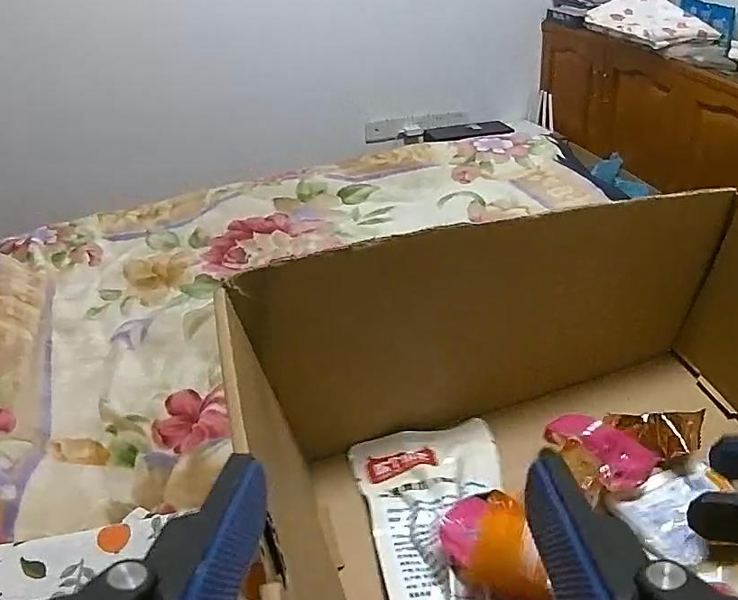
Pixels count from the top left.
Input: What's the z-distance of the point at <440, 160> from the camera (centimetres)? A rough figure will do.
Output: 130 cm
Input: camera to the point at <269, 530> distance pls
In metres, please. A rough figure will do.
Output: 0.14 m
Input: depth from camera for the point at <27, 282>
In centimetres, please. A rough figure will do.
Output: 83 cm
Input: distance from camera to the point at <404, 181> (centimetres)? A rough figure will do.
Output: 122 cm
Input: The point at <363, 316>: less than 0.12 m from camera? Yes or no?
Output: no
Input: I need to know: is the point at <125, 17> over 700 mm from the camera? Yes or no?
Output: yes
